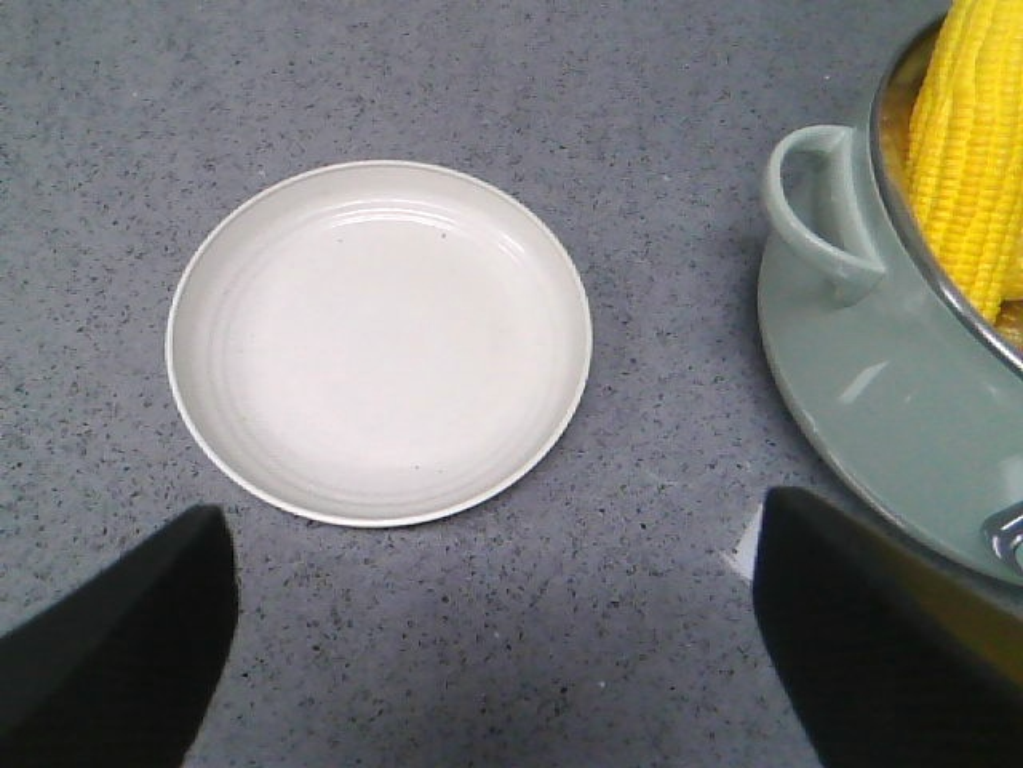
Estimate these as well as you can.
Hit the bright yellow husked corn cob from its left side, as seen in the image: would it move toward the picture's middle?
no
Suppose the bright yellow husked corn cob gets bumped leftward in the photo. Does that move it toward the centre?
yes
